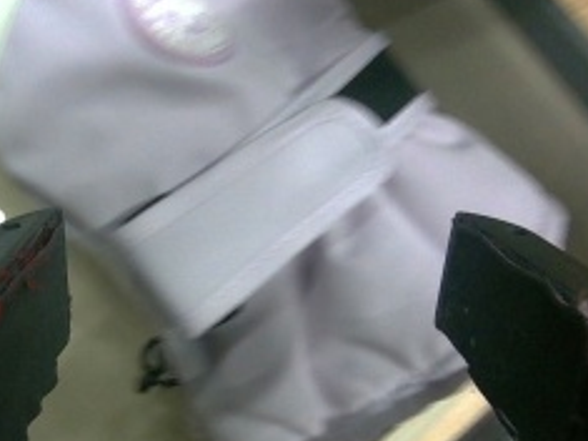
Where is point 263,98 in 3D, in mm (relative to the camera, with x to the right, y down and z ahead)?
(-7, -28, 128)

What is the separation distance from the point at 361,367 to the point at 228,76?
74 millimetres

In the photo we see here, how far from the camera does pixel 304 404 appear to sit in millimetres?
130

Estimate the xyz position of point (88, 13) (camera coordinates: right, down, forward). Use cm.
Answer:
(-4.4, -4.5, 11.2)

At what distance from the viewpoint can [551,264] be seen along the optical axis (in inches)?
3.40

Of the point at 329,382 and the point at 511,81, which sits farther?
the point at 511,81

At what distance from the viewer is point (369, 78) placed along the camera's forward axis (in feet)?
0.491

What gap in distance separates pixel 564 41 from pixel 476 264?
8.7 centimetres

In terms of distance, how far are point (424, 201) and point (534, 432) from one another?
0.209ft

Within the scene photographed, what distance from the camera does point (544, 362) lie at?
3.18 inches

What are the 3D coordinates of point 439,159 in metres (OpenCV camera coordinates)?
(0.035, -0.015, 0.142)

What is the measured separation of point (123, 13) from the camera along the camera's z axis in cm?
11.5

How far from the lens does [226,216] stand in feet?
0.388

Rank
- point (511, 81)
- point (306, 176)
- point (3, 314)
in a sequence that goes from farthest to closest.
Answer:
point (511, 81) > point (306, 176) > point (3, 314)

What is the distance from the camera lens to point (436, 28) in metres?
0.174

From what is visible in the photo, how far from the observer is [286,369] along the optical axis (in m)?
0.128

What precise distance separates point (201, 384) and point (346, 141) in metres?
0.068

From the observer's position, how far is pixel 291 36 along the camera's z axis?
5.74 inches

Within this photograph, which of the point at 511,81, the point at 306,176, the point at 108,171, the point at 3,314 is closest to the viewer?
the point at 3,314

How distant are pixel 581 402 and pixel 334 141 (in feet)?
0.252

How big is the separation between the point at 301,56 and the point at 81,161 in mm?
67

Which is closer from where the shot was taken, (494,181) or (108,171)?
(108,171)

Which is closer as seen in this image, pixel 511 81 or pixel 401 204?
pixel 401 204
